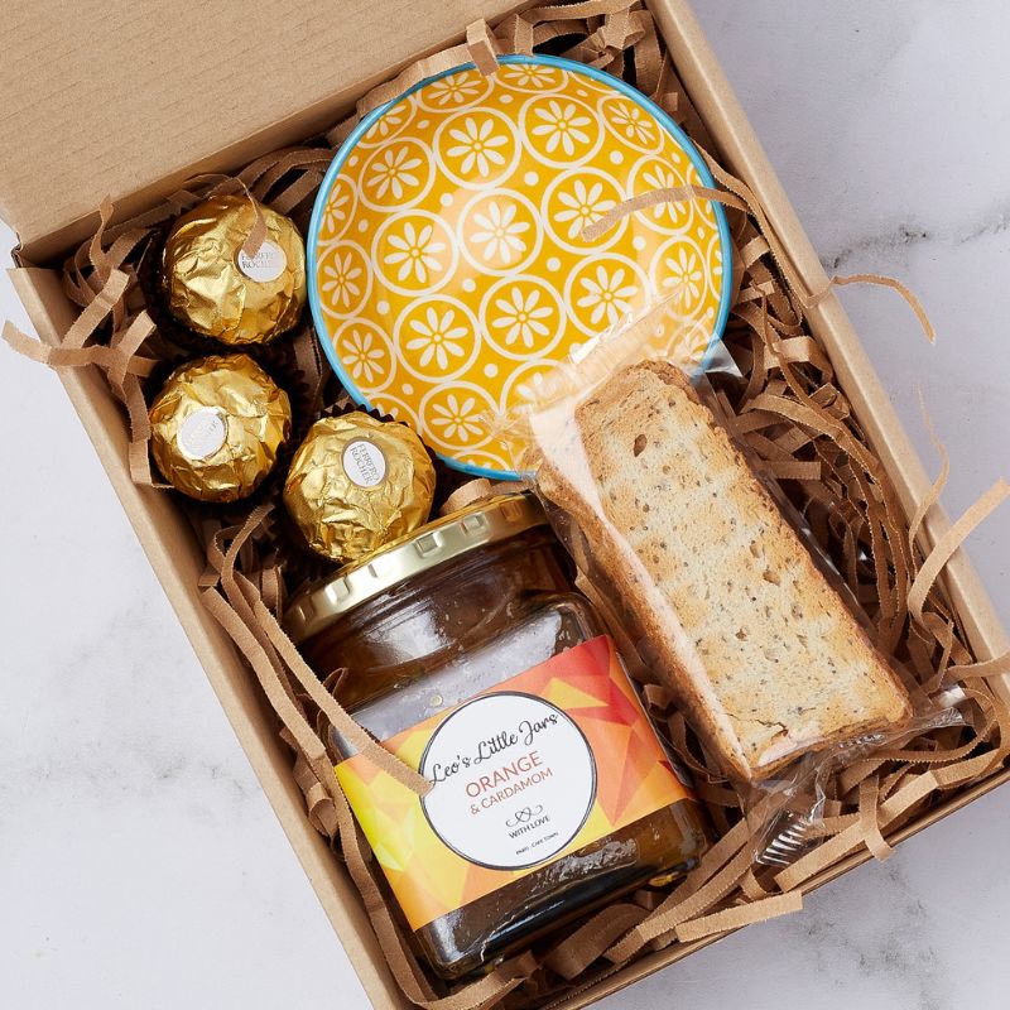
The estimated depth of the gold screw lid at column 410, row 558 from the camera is 0.345 metres.
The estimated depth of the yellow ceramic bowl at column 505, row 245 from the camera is 0.394 metres.
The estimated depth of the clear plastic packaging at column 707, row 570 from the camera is 0.358 metres.
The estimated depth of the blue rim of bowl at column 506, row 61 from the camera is 0.376 metres.
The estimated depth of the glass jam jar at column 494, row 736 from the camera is 0.342 metres.
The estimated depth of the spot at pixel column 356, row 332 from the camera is 0.394 metres.
